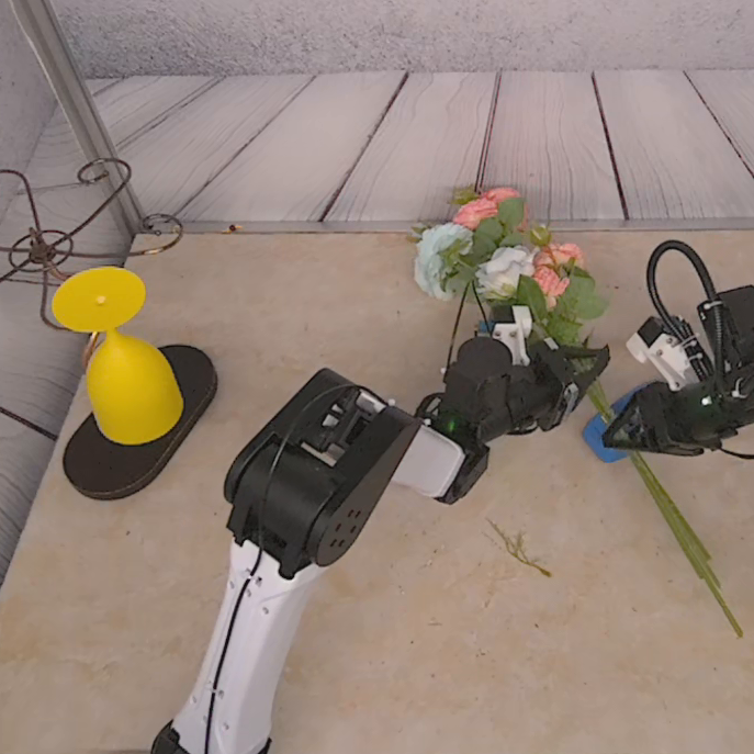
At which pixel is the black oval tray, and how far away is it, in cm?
(96, 466), 96.0 cm
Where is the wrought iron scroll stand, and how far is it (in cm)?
(35, 248), 76.9 cm
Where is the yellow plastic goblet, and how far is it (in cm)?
(136, 402), 76.8 cm
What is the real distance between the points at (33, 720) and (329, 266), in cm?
63.3
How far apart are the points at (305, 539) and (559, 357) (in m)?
0.420
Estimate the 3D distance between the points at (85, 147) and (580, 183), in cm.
69.1
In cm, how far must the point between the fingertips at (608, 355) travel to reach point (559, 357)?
7.4
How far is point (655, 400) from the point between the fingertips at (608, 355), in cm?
13.8
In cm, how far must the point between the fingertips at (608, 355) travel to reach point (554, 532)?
21.1
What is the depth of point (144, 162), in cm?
118.7
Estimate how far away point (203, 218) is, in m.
1.276
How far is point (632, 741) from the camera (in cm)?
79.3
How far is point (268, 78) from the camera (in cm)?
109.2
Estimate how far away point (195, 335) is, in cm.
111.4
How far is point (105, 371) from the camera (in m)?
0.766
